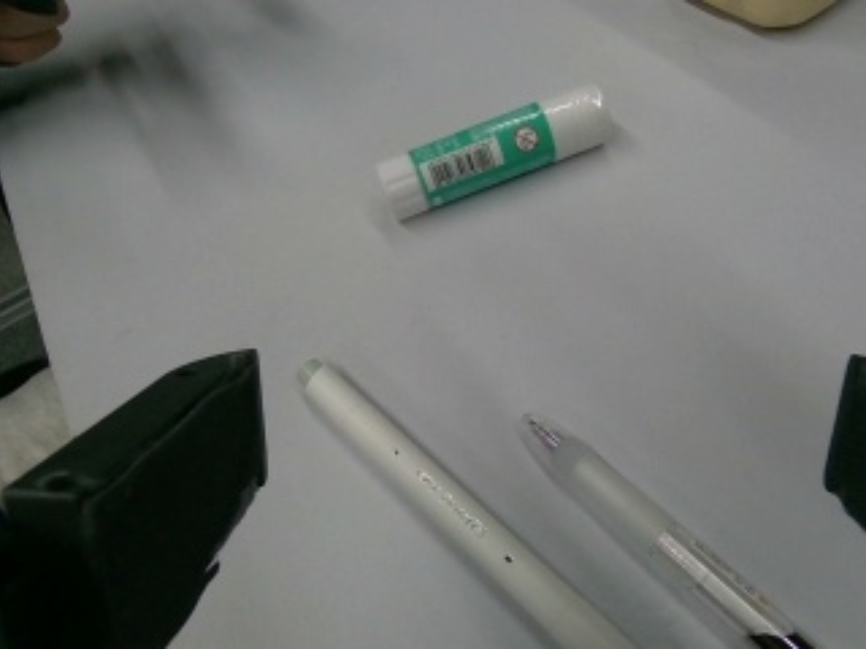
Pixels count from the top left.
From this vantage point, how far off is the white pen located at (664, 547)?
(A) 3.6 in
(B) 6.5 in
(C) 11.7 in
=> B
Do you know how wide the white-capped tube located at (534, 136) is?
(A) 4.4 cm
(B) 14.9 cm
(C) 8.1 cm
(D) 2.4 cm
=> D
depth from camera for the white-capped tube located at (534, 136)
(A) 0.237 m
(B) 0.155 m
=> A
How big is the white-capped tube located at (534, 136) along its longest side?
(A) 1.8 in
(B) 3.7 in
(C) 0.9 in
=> B
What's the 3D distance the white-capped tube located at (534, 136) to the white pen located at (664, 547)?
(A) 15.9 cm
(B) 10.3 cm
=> A
